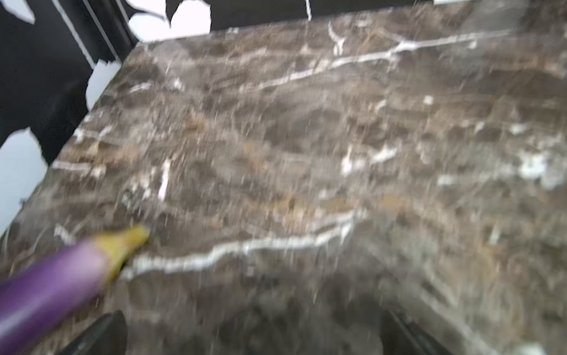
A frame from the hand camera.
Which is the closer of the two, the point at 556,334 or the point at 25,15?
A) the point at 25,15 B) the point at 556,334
B) the point at 556,334
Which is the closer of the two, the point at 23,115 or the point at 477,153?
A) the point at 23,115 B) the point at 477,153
B) the point at 477,153
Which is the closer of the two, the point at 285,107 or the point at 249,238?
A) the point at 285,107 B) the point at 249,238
B) the point at 249,238
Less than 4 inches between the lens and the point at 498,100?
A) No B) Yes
A) No
